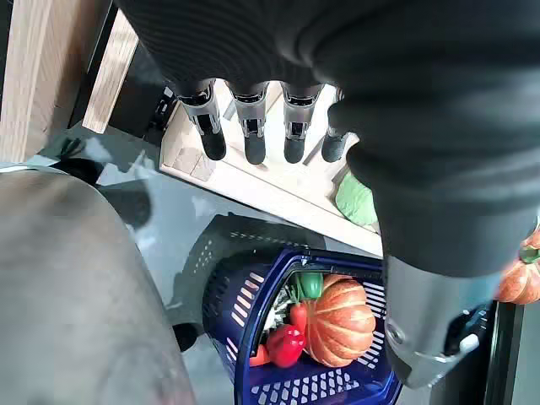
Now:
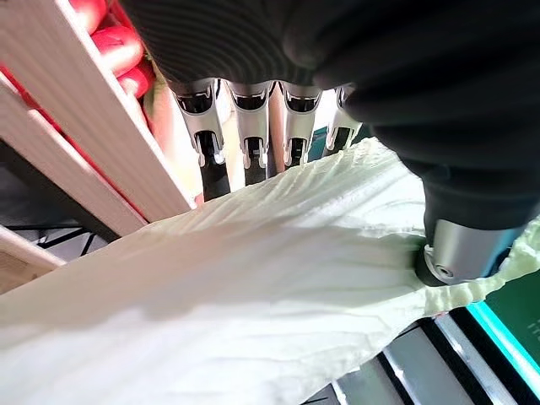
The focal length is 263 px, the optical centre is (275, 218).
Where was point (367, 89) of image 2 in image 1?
on the gripper
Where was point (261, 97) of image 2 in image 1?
on the gripper
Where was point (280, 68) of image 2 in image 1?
on the gripper
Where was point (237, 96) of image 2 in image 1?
on the gripper
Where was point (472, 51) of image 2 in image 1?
on the gripper
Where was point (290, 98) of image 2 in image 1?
on the gripper
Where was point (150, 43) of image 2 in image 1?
on the gripper
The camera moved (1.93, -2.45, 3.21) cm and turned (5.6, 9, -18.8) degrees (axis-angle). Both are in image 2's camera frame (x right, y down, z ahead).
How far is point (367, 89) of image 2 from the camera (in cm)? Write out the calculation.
Match in image 1: it moves with the camera, so can't triangulate
Estimated depth ≈ 5.6 cm
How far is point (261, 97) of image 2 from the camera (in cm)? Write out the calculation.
Match in image 1: it moves with the camera, so can't triangulate
Estimated depth ≈ 12.3 cm
